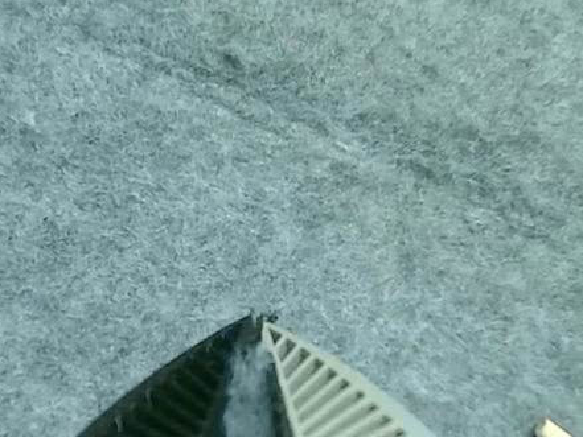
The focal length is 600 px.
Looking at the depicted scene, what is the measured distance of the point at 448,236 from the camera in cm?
16.0

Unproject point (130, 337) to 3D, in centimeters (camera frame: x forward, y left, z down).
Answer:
(15.9, 4.4, 3.2)

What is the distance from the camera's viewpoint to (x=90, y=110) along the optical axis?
0.168 meters

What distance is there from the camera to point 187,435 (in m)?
0.097

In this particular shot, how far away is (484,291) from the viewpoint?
15.9 centimetres

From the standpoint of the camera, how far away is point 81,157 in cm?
16.6

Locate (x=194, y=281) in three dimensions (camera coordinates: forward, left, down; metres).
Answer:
(0.161, 0.026, 0.017)

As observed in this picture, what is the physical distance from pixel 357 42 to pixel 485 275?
72 mm

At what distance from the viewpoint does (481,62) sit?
0.544ft

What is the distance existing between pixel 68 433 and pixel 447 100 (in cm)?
13.6

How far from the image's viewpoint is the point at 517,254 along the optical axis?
0.160 m

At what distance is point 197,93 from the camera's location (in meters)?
0.167

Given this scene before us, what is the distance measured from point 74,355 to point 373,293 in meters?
0.083

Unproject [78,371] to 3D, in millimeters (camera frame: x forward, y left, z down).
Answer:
(159, 58, 42)

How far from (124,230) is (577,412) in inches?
5.07

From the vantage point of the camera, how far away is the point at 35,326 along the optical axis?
161 millimetres

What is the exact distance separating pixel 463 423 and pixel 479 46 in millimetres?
101

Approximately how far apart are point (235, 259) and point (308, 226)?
22 mm
